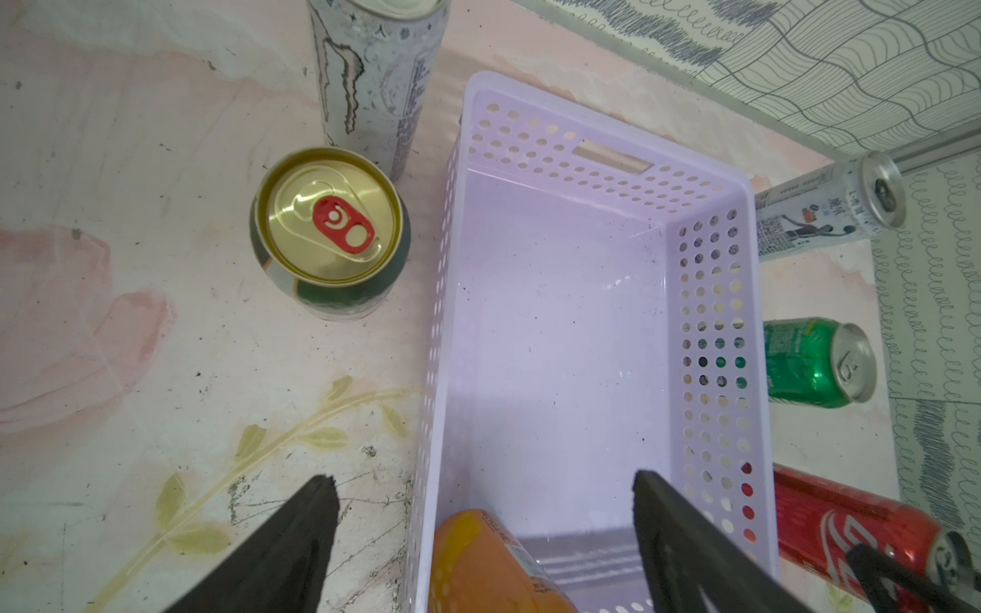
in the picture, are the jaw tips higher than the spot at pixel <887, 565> Yep.
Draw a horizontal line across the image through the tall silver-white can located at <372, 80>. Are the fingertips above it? Nope.
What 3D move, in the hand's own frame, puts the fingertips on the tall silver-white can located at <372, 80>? Left: 49 millimetres / up: 100 millimetres / forward: 113 millimetres.
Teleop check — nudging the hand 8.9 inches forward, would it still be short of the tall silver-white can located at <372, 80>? Nope.
